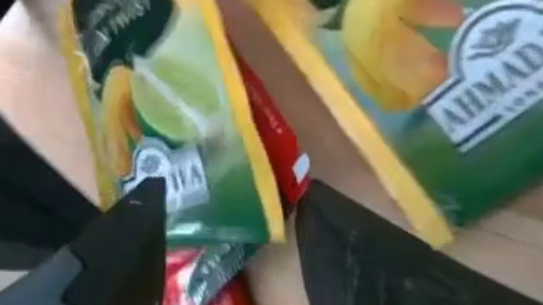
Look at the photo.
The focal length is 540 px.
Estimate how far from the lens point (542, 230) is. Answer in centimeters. 9.9 centimeters
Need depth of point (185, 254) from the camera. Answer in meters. 0.138 meters
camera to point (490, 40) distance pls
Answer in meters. 0.096 meters
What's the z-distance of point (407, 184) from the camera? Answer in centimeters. 10.7 centimeters
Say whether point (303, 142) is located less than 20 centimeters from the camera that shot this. yep
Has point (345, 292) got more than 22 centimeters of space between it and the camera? nope
